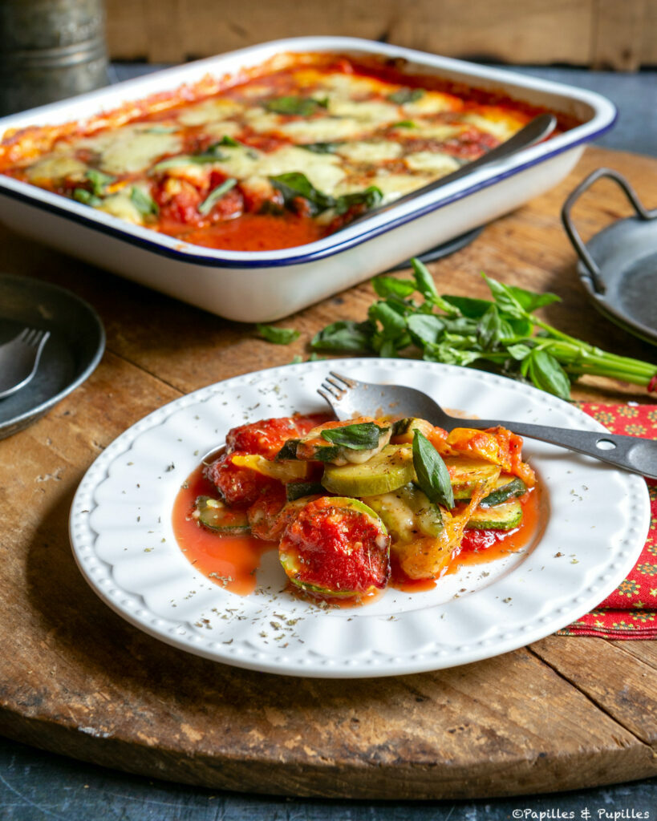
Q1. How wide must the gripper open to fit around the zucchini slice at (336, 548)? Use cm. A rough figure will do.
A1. Approx. 5 centimeters.

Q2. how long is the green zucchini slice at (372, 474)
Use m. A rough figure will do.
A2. Approx. 0.04 meters.

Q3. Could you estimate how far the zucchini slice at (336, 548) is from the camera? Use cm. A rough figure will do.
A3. Approx. 64 centimeters.

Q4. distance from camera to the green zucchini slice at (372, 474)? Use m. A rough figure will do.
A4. Approx. 0.65 meters.

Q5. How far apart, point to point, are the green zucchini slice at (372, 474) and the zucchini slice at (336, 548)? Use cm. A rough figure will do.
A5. Approx. 4 centimeters.

